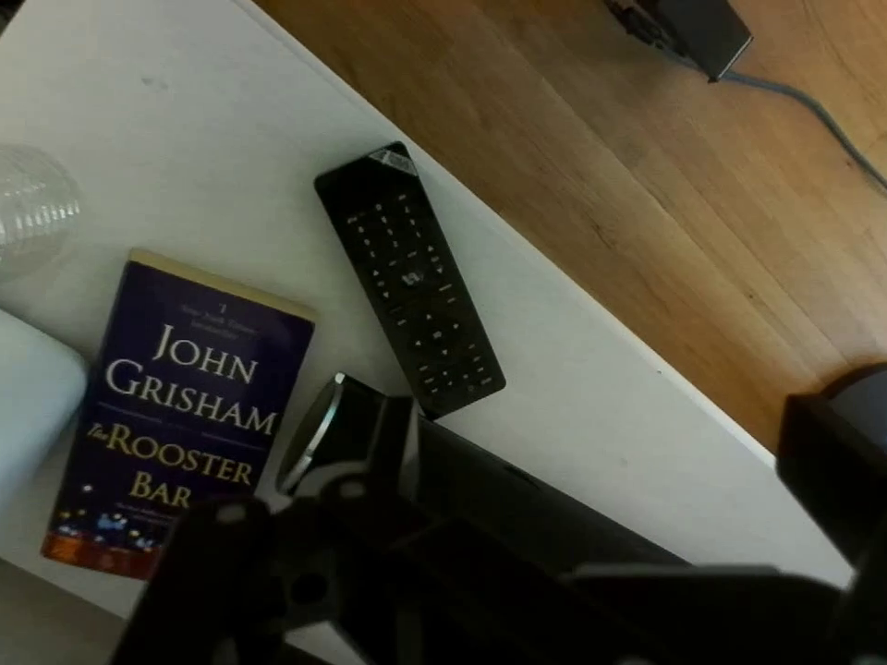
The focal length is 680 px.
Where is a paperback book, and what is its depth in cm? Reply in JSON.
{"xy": [185, 405], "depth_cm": 38.6}
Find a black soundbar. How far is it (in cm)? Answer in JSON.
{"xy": [506, 499], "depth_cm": 41.6}
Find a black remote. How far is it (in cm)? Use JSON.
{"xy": [410, 276], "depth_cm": 38.9}
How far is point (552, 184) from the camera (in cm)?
107.7
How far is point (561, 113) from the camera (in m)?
1.043
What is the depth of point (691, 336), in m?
1.190
